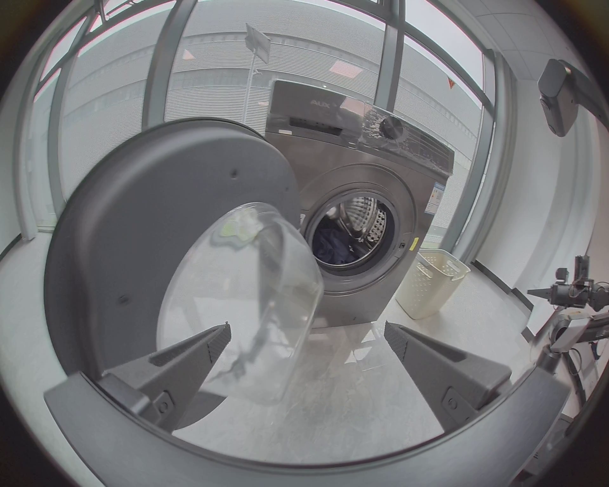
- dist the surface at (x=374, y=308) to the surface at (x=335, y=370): 32 centimeters
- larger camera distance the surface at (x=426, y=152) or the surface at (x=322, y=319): the surface at (x=322, y=319)
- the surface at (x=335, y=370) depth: 54 centimeters
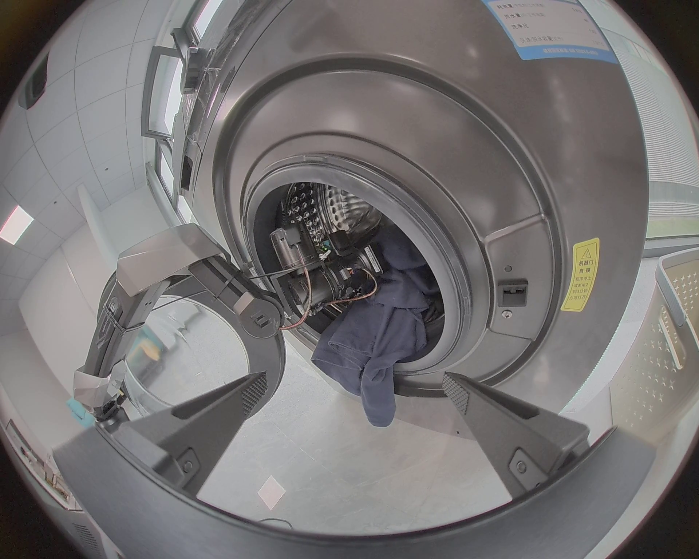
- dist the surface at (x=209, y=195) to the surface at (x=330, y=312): 31 centimeters
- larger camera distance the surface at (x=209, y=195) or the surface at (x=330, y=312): the surface at (x=330, y=312)
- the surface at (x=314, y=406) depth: 62 centimeters
